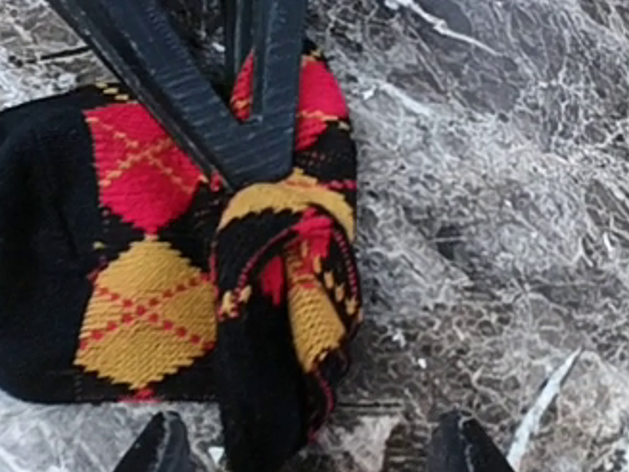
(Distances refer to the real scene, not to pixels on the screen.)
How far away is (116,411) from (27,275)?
0.126 feet

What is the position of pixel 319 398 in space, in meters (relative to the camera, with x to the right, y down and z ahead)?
(0.001, 0.034, 0.134)

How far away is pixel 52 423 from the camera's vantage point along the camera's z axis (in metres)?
0.143

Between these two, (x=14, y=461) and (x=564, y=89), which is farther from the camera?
(x=564, y=89)

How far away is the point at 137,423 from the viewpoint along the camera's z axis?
0.481 feet

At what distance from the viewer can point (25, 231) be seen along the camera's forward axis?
149mm

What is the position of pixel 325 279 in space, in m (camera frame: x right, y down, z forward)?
(0.002, 0.009, 0.135)

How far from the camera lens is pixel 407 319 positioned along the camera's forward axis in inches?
6.55

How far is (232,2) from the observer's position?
5.69 inches

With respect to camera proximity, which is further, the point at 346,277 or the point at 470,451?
the point at 346,277

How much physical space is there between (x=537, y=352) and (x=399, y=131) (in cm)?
7.3

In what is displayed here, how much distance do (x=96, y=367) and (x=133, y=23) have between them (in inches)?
3.04

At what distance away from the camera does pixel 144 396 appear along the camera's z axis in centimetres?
14.6

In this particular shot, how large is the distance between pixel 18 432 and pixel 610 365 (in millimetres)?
156

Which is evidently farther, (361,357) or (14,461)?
(361,357)

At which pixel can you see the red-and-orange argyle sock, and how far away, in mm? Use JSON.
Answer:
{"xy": [125, 242], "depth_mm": 153}

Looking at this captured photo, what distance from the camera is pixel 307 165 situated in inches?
6.03

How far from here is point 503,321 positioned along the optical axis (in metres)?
0.171
